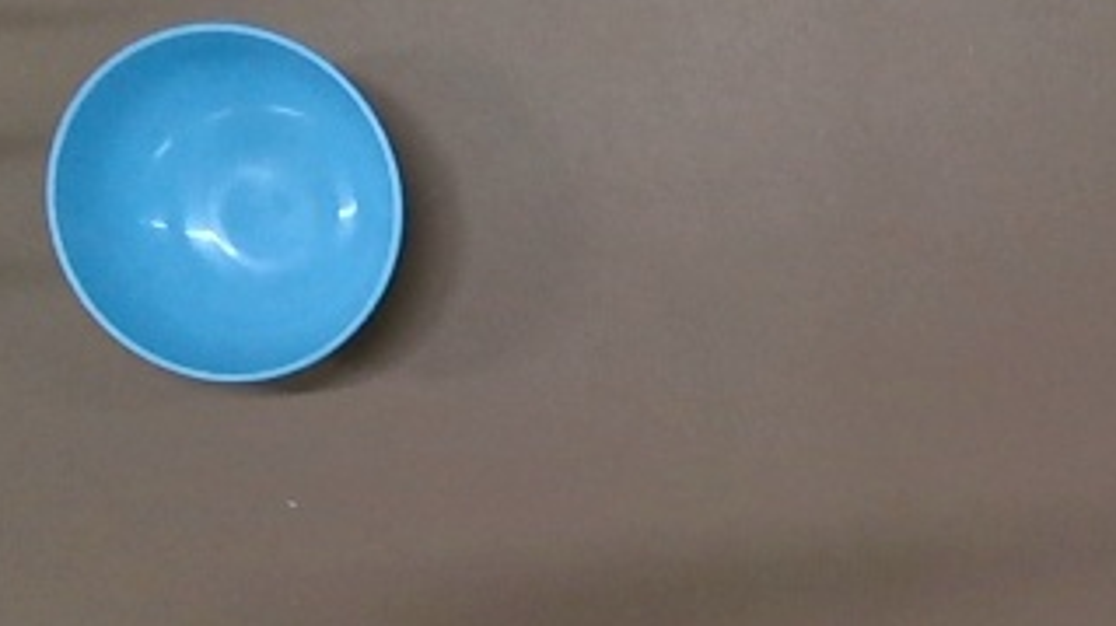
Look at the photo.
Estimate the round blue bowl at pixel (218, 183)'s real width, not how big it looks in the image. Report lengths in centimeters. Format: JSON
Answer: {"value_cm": 13.0}
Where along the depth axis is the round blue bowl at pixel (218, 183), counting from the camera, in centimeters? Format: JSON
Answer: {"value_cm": 55.0}
